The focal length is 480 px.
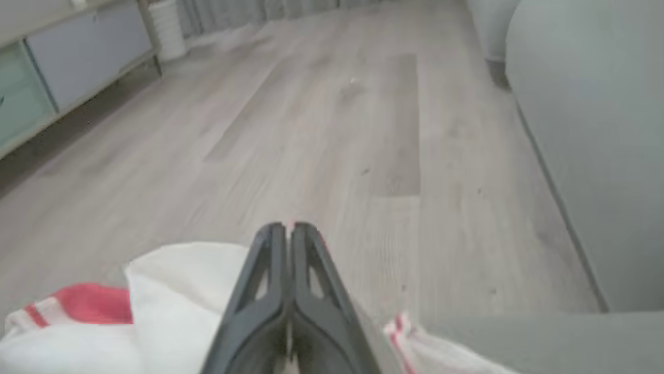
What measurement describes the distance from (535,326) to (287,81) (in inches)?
78.36

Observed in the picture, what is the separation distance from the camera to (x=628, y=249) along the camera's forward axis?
615 mm

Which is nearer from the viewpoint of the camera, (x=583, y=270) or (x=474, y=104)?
(x=583, y=270)

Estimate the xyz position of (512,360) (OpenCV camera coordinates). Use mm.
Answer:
(126, 122, 343)

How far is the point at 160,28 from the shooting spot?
115.85 inches

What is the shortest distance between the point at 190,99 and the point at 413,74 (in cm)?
107.5

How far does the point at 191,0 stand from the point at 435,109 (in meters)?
2.742

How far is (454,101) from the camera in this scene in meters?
1.694

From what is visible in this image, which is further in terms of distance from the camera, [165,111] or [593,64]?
[165,111]

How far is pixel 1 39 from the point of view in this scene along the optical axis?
168.8 centimetres

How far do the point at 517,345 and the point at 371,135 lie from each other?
1.253 m

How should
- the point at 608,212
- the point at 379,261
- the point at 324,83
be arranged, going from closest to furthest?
the point at 608,212 < the point at 379,261 < the point at 324,83

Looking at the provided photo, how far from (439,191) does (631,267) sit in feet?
2.068

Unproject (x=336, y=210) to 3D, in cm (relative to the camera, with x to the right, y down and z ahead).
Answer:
(1.1, 6.0, 122.7)

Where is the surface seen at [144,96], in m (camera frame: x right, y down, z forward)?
(-1.011, -0.493, 2.500)

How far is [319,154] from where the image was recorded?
4.979 feet

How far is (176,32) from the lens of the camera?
3.080 metres

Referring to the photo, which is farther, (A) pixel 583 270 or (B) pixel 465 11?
(B) pixel 465 11

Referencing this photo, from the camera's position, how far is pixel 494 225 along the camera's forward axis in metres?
1.069

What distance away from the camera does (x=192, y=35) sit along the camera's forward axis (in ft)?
12.364

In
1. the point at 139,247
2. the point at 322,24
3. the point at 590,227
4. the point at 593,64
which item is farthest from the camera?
the point at 322,24

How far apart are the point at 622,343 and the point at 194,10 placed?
12.765ft

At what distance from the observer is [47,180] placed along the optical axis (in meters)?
1.756
